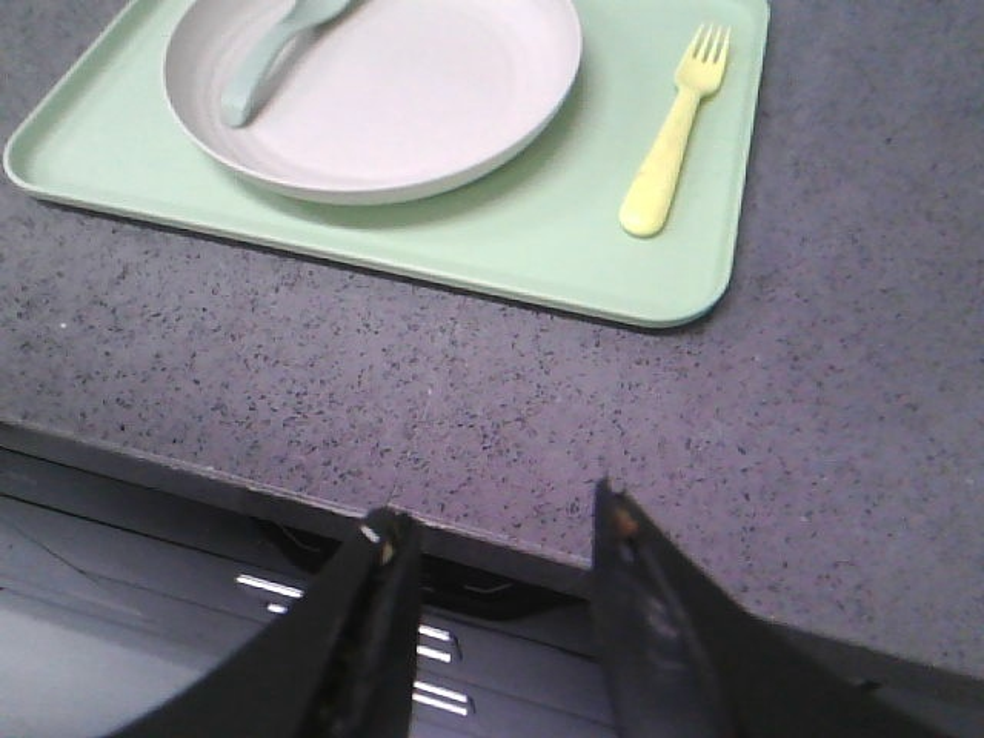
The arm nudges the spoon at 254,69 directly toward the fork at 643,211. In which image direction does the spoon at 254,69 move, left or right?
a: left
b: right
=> b
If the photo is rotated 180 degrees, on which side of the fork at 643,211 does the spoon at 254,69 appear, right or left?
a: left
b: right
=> b
